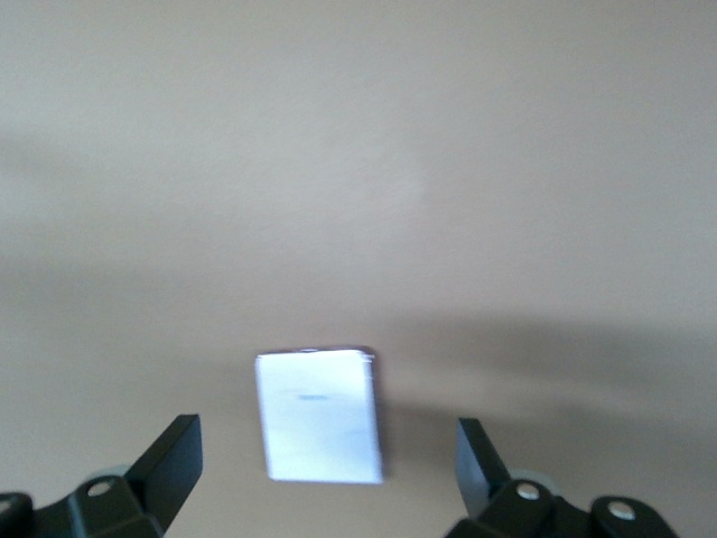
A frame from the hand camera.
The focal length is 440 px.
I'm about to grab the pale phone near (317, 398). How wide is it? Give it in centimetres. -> 7.5
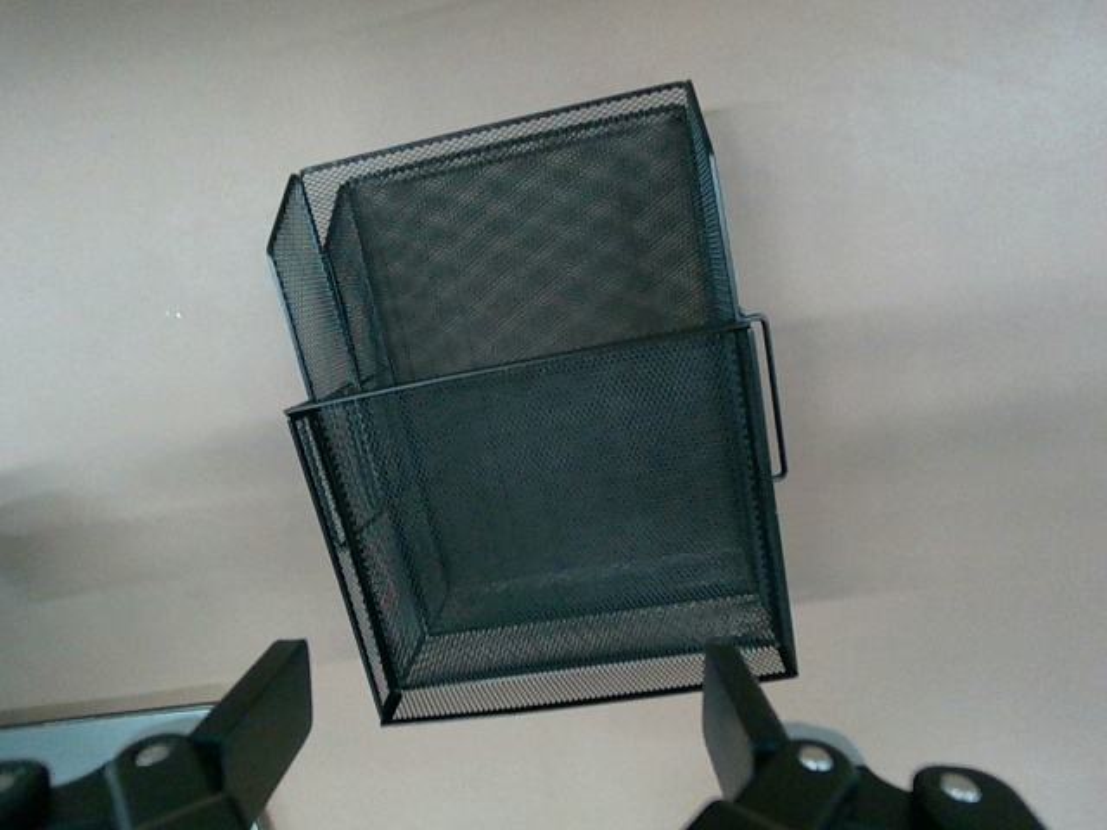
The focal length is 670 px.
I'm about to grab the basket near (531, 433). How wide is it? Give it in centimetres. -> 25.3
